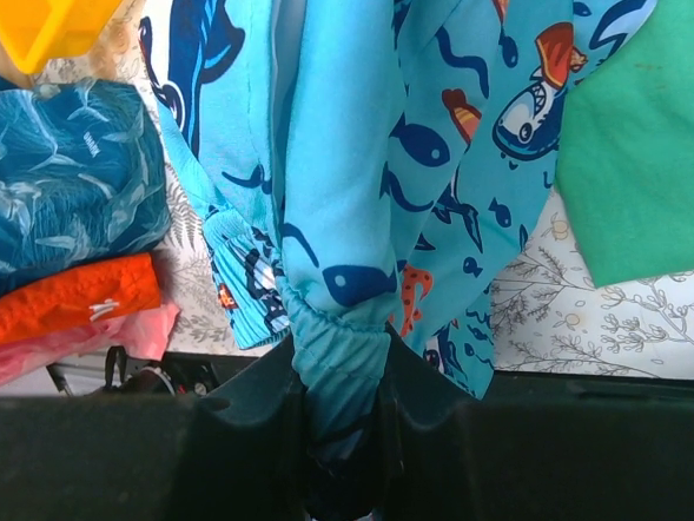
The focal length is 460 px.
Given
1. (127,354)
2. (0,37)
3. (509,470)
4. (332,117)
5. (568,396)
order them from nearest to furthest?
(509,470) < (332,117) < (568,396) < (0,37) < (127,354)

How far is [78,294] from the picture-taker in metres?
0.458

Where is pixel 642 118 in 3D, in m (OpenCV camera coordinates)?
(0.159, -0.077, 0.246)

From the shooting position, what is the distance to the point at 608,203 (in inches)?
10.77

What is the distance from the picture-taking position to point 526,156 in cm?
25.1

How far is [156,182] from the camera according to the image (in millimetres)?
467

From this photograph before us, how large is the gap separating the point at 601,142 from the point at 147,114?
1.311 feet

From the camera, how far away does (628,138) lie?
0.253 m

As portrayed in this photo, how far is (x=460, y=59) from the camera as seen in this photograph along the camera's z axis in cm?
14.1

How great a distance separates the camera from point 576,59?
9.64 inches

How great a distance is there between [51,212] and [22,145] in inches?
4.17

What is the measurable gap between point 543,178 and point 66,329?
1.595 feet

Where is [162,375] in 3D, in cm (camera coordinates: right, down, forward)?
(-24.0, 14.9, 60.0)

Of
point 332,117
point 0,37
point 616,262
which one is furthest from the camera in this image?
point 0,37

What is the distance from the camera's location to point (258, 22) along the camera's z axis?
0.299 feet

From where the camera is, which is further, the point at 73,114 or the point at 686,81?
the point at 73,114

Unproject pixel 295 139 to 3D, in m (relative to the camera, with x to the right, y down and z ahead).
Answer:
(-0.010, -0.024, 0.090)

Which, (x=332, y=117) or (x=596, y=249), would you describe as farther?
(x=596, y=249)

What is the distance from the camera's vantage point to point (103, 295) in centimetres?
47.7

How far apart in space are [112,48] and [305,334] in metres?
0.475

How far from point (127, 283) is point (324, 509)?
17.67 inches

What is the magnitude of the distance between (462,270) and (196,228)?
338 millimetres

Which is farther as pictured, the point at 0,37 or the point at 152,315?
the point at 152,315
